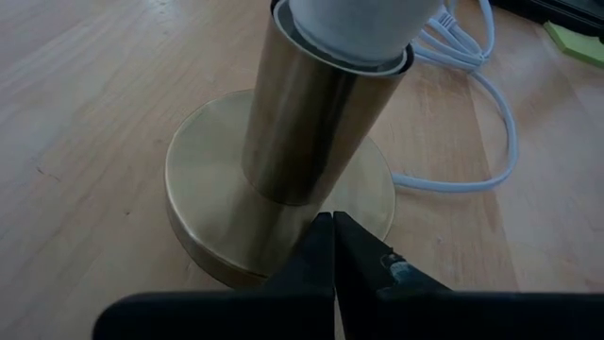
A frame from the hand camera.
**Question:** Please compare the surface at (515, 313) and the surface at (125, 202) and say which is nearer to the camera.
**Answer:** surface at (515, 313)

**Question:** More than 6 cm between the camera and the round brass base disc @ (204, 179)? Write 1 for yes and 0 for no.
**Answer:** 1

**Question:** I need to know which of the surface at (36, 52) and the surface at (340, 224) is farther from the camera.
**Answer:** surface at (36, 52)

**Question:** Is the surface at (319, 194) more distant from the camera than 5.6 cm? Write 1 for yes and 0 for no.
**Answer:** 1

**Question:** In this picture, how far from the camera is the surface at (436, 107), in centimeters? Number only.
**Answer:** 21.8

**Question:** how far is the round brass base disc @ (204, 179) from the surface at (436, 107) in real life
[centimeters] Number only.
**Answer:** 17.6

**Question:** What's the depth to the surface at (230, 149), in centimeters? Number only.
**Answer:** 12.2

